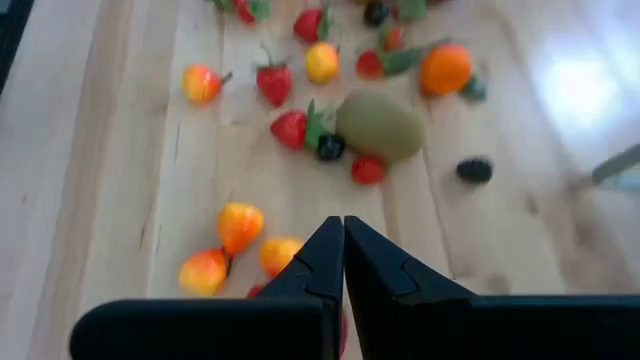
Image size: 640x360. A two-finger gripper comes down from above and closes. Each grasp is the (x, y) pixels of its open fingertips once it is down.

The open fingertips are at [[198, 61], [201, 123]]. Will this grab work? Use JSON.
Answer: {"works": true}

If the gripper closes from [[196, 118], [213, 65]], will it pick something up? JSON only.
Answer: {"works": true}

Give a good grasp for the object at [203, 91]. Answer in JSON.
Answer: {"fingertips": [[175, 100], [233, 80]]}

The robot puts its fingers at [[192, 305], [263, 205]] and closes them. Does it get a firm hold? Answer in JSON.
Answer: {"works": true}

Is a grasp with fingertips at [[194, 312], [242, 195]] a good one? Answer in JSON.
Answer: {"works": true}

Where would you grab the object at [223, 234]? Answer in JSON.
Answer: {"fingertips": [[186, 306], [262, 200]]}

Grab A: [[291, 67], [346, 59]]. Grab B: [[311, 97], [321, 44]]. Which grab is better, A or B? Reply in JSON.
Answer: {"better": "A", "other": "blocked"}

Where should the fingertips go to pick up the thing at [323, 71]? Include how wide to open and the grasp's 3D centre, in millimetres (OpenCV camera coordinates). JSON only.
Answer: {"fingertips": [[294, 68], [348, 74]], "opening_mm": 51, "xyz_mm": [3, -100, 301]}

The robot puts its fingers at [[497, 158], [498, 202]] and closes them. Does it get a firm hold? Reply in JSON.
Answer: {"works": false, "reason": "misses"}

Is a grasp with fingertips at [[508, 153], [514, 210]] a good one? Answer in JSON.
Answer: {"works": false, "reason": "misses"}

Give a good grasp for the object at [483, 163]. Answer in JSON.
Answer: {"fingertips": [[467, 196], [473, 153]]}

